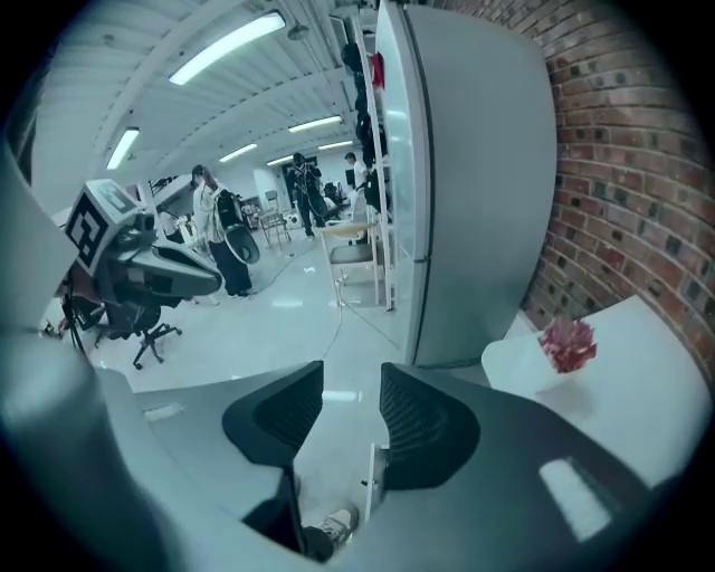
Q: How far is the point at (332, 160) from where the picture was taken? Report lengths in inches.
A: About 130.0 in
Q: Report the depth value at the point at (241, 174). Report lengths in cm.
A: About 326.7 cm
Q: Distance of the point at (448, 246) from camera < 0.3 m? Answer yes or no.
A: No
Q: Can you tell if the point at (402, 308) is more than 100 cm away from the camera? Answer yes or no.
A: No
